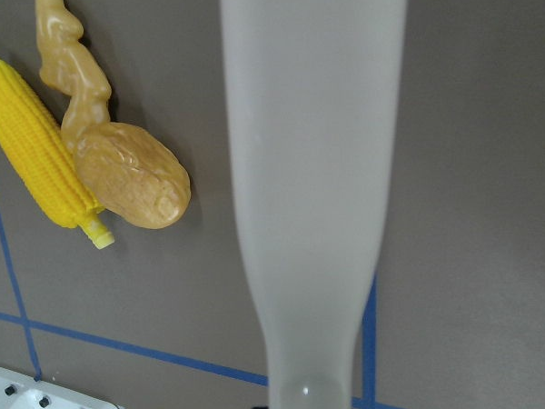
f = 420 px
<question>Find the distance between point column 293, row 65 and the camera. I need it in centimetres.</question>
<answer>13.9</answer>
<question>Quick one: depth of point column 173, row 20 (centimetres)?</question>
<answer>29.8</answer>
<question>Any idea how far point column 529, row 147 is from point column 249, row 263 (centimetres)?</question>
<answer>18.1</answer>
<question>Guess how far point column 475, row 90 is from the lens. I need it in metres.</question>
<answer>0.239</answer>
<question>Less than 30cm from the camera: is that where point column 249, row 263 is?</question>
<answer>Yes</answer>
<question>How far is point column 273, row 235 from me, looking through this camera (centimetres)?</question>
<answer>14.8</answer>
